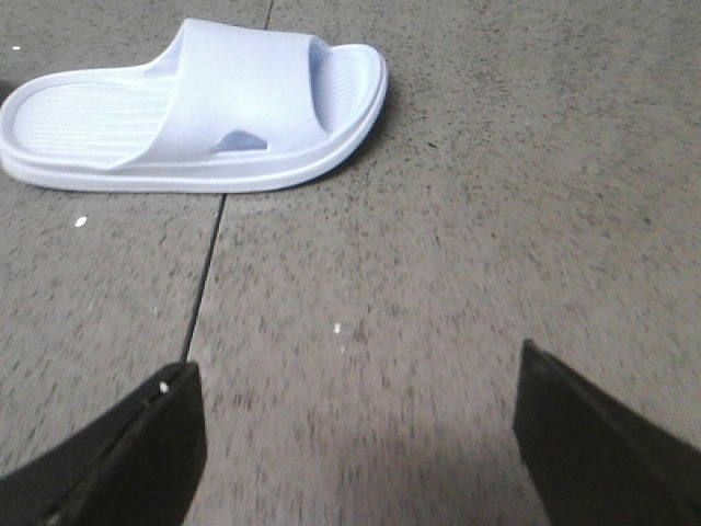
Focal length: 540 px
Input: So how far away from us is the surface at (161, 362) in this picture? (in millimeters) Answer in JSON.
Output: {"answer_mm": 266}
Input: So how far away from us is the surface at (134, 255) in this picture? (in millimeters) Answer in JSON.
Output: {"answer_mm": 302}
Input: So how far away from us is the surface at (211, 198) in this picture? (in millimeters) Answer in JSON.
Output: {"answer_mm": 322}
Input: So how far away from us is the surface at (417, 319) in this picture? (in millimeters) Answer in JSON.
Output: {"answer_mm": 270}
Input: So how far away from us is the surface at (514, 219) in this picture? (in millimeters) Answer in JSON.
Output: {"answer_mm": 300}
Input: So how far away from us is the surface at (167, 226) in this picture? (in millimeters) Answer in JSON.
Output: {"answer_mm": 312}
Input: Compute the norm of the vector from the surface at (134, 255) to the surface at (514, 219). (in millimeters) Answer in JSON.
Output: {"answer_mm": 212}
